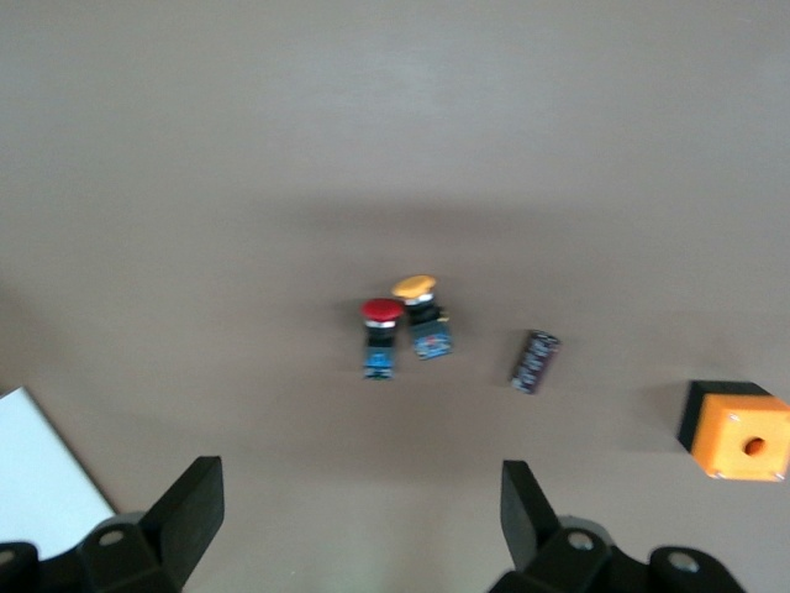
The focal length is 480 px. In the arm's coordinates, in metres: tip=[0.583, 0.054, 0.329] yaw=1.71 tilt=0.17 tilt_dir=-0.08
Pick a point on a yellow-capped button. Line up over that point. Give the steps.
Yellow-capped button: at (412, 287)
Where the gripper would land: (395, 266)
Gap right in the picture ≈ 0.017 m
Gap up in the picture ≈ -0.016 m
Picture right, in the arm's axes = (cos(yaw), sin(yaw)) = (cos(1.71), sin(1.71)) = (-0.139, 0.990)
Picture up, in the arm's axes = (-sin(yaw), cos(yaw)) = (-0.990, -0.139)
Move = gap right * picture right + gap up * picture up = 0.017 * (-0.139, 0.990) + (-0.016) * (-0.990, -0.139) = (0.013, 0.019) m
Target = tip + move = (0.583, 0.054) + (0.013, 0.019) = (0.596, 0.073) m
Distance to move = sqrt(0.013^2 + 0.019^2) = 0.023 m
Lined up before moving (within 0.02 m)? 0.023 >= 0.02, so no
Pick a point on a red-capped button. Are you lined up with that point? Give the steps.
Red-capped button: at (379, 309)
Where the gripper would land: (395, 266)
Gap right in the picture ≈ -0.015 m
Gap up in the picture ≈ -0.037 m
Picture right, in the arm's axes = (cos(yaw), sin(yaw)) = (cos(1.71), sin(1.71)) = (-0.139, 0.990)
Picture up, in the arm's axes = (-sin(yaw), cos(yaw)) = (-0.990, -0.139)
Move = gap right * picture right + gap up * picture up = -0.015 * (-0.139, 0.990) + (-0.037) * (-0.990, -0.139) = (0.039, -0.010) m
Target = tip + move = (0.583, 0.054) + (0.039, -0.010) = (0.622, 0.044) m
Distance to move = sqrt(0.039^2 + (-0.010)^2) = 0.040 m
Lined up (within 0.02 m)? 0.040 >= 0.02, so no
